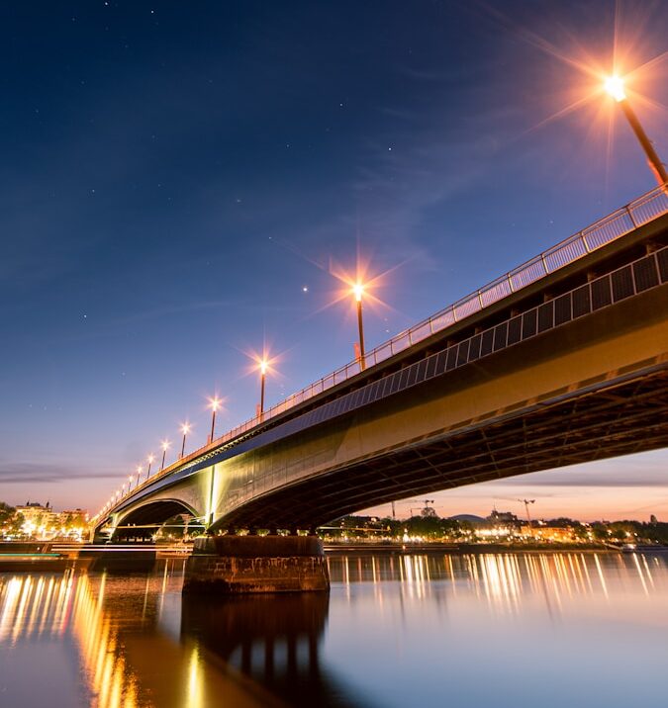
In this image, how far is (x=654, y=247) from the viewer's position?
49.9 feet

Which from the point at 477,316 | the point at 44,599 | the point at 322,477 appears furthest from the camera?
the point at 44,599

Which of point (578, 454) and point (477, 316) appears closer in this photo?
point (477, 316)

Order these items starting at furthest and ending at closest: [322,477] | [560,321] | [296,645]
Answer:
[322,477] → [296,645] → [560,321]

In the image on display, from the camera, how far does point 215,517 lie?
46.3 m

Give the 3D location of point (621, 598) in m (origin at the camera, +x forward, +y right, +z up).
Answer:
(50.12, 30.66, -26.08)

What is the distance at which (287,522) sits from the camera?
1978 inches

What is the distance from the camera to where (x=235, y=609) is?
3659cm

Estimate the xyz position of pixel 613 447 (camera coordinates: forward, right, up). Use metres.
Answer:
(27.11, 16.07, -5.39)

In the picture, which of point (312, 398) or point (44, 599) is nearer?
point (312, 398)

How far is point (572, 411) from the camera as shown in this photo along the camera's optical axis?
20219 mm

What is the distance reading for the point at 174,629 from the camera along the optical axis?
28672 mm

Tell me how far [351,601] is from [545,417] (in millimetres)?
30646

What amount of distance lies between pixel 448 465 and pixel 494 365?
12.2 metres

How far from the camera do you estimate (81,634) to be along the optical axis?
2627 centimetres

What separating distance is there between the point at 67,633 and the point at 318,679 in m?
16.0

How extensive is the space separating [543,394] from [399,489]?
2285cm

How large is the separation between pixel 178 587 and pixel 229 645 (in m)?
34.2

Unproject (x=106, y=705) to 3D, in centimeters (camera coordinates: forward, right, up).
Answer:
(1445, -698, -1080)

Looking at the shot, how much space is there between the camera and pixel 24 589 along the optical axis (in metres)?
47.2

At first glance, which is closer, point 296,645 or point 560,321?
point 560,321

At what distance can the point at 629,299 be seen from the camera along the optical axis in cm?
1517

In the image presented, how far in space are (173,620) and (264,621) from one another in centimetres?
620
